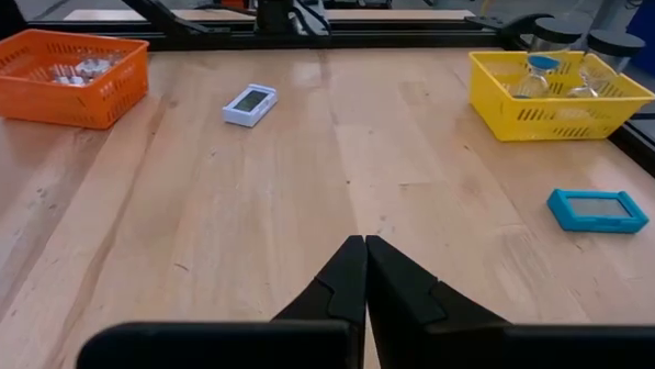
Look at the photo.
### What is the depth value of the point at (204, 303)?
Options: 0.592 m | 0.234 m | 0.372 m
0.234 m

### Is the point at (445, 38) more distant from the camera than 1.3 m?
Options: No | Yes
No

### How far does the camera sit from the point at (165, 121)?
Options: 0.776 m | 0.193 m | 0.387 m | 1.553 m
0.387 m

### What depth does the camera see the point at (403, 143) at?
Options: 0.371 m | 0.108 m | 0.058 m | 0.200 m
0.371 m

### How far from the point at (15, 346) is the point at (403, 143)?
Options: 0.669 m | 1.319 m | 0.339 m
0.339 m

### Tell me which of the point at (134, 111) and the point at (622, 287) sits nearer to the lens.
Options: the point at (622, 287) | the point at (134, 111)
the point at (622, 287)

